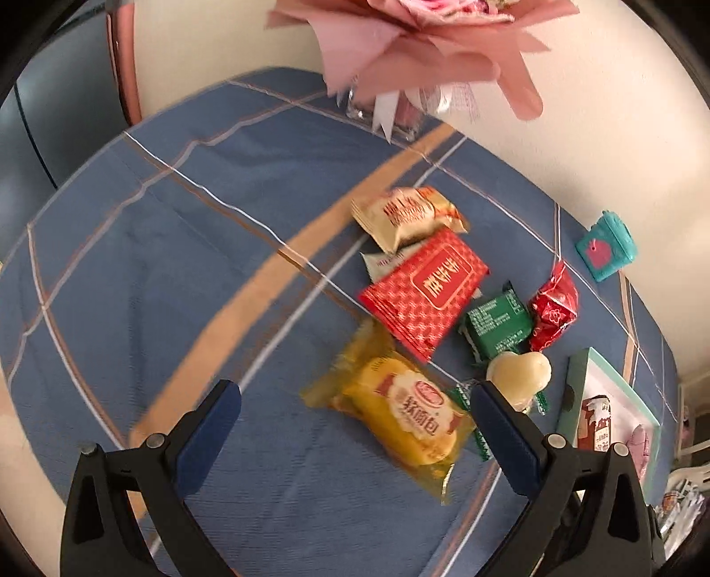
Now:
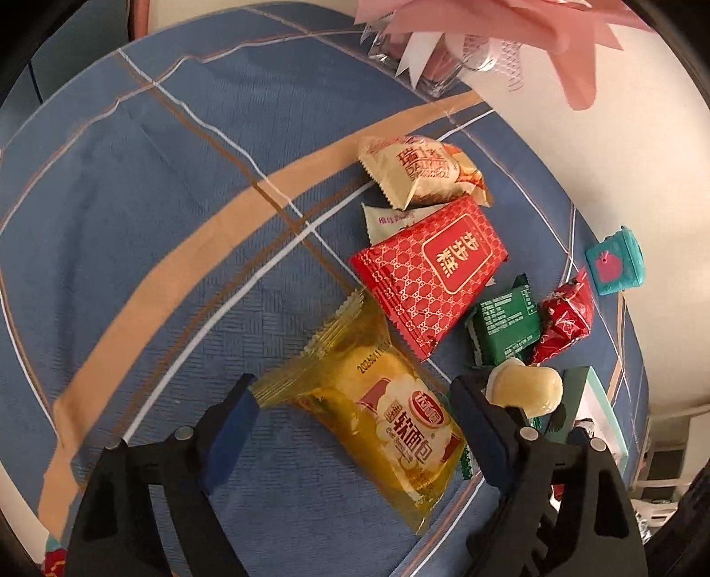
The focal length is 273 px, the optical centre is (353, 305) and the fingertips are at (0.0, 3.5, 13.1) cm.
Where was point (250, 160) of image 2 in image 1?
[270, 231]
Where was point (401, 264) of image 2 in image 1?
[396, 294]
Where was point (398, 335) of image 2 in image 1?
[401, 346]
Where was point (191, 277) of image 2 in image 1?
[241, 326]
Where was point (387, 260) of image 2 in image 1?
[385, 293]
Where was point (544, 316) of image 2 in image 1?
[533, 312]
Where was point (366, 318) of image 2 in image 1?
[376, 337]
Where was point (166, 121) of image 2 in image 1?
[193, 204]
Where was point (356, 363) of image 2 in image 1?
[370, 366]
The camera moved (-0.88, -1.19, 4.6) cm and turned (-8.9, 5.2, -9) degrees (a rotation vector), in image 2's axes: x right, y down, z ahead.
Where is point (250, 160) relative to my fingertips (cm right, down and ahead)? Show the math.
In image 1: (270, 231)
Lens distortion: too large to triangulate
Depth by eye ~ 14.9 cm
Right of the camera ~ -6.7 cm
Down from the camera ~ -9.4 cm
Offset = (right, down, depth) - fingertips = (-6.7, -9.4, 14.9) - (0.0, 3.5, 13.1) = (-6.7, -12.9, 1.8) cm
Between the fingers? no
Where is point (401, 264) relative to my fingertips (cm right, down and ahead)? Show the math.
In image 1: (396, 294)
Lens distortion: small
With the camera's turn undone = (396, 294) rotated by (8.9, -5.2, 9) degrees = (376, 256)
Shift in x = 376 - 401 = -25 px
Pixels from centre = 376 - 353 = 23 px
Depth = (focal length * move right - pixels from centre * move ahead) / shift = (273 * (-0.88) - 23 * 4.6) / (-25) = (-240.24 - 105.8) / (-25) = -346.04 / (-25) = 13.8 cm
Right of the camera = (x - centre x) * depth / focal length = (401 - 353) * 13.8 / 273 = 2.4 cm
Down from the camera = (y - centre y) * depth / focal length = (264 - 305) * 13.8 / 273 = -2.1 cm
Offset = (right, down, depth) - fingertips = (2.4, -2.1, 13.8) - (0.0, 3.5, 13.1) = (2.4, -5.6, 0.7) cm
Between the fingers? no
